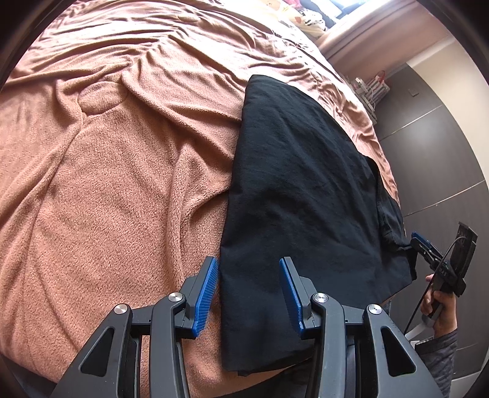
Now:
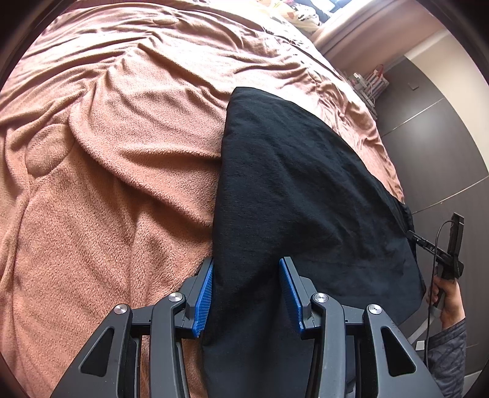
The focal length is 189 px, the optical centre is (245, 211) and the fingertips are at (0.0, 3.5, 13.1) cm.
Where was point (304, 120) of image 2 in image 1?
[303, 100]
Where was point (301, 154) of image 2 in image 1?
[301, 121]
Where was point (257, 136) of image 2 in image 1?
[269, 106]
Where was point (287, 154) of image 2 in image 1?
[290, 120]
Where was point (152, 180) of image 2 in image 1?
[194, 124]
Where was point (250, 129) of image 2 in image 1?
[263, 101]
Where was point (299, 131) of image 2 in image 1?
[299, 106]
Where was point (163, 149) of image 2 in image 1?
[201, 108]
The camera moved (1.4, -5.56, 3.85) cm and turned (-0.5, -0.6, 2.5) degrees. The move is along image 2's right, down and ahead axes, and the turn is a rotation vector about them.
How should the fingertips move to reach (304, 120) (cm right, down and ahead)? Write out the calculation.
Same point in image 1: (303, 100)
Lens distortion: too large to triangulate
Depth by eye ≈ 16.7 cm
Right of the camera ≈ 5.9 cm
Down from the camera ≈ -9.1 cm
Offset = (right, down, depth) − fingertips = (5.9, -9.1, 16.7) − (0.0, 3.5, 13.1) = (5.9, -12.6, 3.6) cm
Between the fingers? no
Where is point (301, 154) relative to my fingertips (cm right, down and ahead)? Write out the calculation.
Same point in image 1: (301, 121)
Lens distortion: too large to triangulate
Depth by eye ≈ 14.7 cm
Right of the camera ≈ 4.6 cm
Down from the camera ≈ -4.7 cm
Offset = (right, down, depth) − fingertips = (4.6, -4.7, 14.7) − (0.0, 3.5, 13.1) = (4.6, -8.2, 1.6) cm
Between the fingers? no
